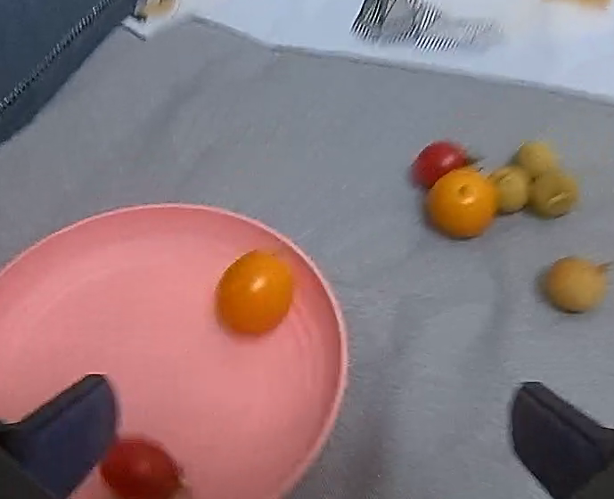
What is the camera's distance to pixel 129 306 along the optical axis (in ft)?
1.12

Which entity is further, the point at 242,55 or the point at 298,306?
the point at 242,55

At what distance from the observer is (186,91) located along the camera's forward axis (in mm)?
470

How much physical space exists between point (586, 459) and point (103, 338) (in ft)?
0.90

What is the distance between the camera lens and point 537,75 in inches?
17.94

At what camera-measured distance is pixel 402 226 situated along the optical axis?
375mm

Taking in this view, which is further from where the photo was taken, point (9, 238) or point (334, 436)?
point (9, 238)

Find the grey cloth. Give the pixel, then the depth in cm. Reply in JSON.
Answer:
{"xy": [233, 133], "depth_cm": 44.0}

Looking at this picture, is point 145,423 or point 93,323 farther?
point 93,323

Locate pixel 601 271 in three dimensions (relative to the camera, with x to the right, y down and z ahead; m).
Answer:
(0.149, 0.012, 0.315)

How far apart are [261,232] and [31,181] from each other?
0.551ft

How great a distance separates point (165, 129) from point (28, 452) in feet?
1.21

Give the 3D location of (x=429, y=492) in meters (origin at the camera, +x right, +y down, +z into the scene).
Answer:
(0.051, 0.102, 0.264)

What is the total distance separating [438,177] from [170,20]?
295 mm

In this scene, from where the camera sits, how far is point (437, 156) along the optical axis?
1.257ft

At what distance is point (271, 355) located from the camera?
0.31m

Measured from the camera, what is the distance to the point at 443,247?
36.2 cm

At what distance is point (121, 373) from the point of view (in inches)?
12.35
